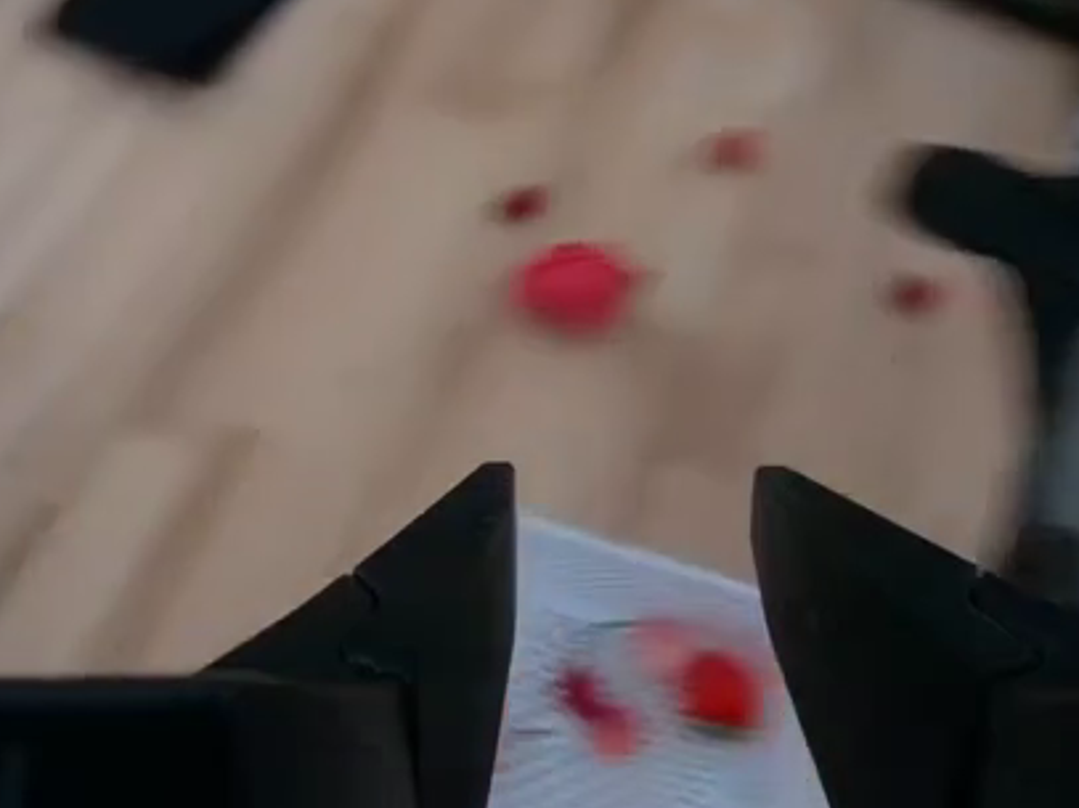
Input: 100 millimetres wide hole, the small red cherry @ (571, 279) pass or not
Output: Yes.
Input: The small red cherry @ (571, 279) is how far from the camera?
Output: The camera is 0.472 metres from the small red cherry @ (571, 279).
